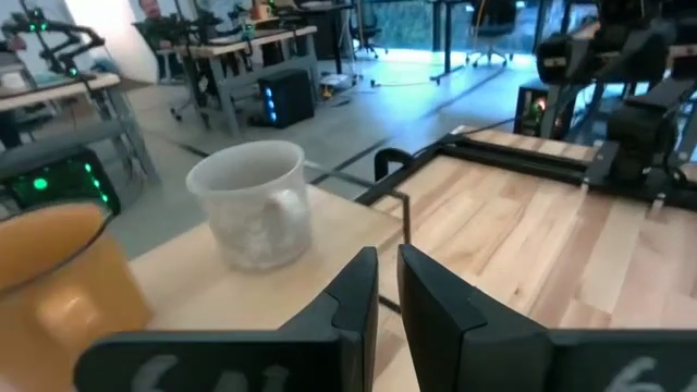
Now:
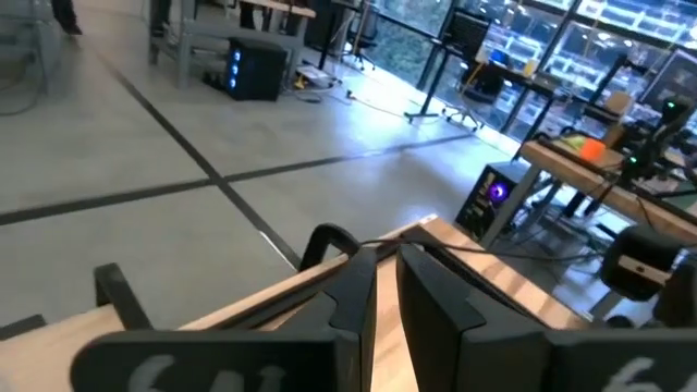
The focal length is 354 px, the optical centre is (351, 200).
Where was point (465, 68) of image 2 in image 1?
[471, 10]
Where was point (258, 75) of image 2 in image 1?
[291, 100]
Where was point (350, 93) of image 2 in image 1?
[373, 82]
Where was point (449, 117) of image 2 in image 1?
[474, 63]
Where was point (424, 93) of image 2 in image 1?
[441, 52]
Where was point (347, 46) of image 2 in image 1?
[355, 42]
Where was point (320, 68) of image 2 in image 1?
[339, 72]
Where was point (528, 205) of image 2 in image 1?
[580, 108]
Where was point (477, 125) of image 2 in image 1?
[506, 58]
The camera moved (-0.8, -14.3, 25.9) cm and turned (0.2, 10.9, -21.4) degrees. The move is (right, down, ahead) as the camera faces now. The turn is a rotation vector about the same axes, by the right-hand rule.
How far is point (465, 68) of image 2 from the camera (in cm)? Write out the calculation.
In image 1: (471, 10)
Lens distortion: small
Corrected for the turn = (471, 10) rotated by (-0.2, -10.9, 21.4) degrees = (457, 64)
Shift in x = 457 - 465 = -8 px, too small to triangulate
Depth ~ 429.0 cm
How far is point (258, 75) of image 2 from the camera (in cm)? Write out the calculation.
In image 1: (291, 100)
Lens distortion: small
Corrected for the turn = (291, 100) rotated by (-0.2, -10.9, 21.4) degrees = (263, 69)
Shift in y = 69 - 75 = -6 px, too small to triangulate
Depth ~ 339.0 cm
